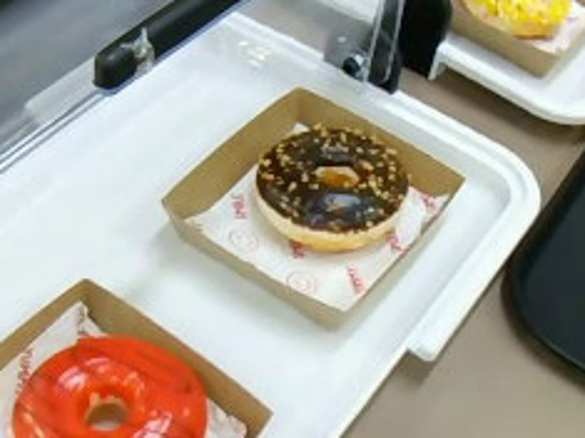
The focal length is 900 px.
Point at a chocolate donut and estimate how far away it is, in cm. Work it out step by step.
Pixel: (329, 182)
Opposite edges: (257, 189), (407, 189)
Span in the image = 407 - 257 = 150 px
Real span ≈ 9.2 cm
Distance from the camera = focal length · real span / span in the image = 900 · 9.2 / 150 = 55.2 cm
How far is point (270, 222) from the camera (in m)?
0.545
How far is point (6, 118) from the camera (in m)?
0.326
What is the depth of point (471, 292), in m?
0.518
